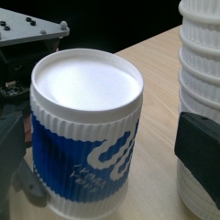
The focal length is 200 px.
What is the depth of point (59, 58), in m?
0.12
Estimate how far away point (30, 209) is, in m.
0.24
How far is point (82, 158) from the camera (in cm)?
10.3
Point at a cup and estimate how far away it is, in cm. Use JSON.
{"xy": [87, 133], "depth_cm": 9.5}
